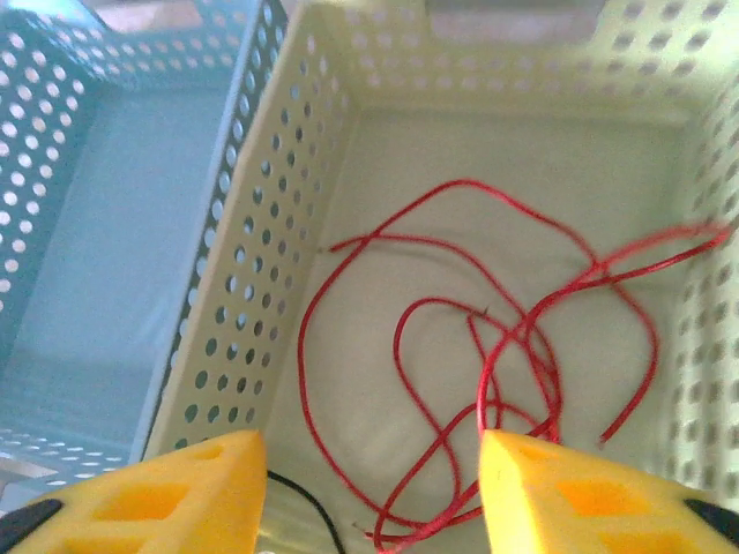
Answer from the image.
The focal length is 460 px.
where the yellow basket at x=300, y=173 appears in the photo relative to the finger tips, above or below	above
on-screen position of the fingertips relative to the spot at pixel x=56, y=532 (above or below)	above
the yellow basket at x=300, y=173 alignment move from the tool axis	38 mm to the left and 18 mm up
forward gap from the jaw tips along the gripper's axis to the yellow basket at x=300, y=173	181 mm
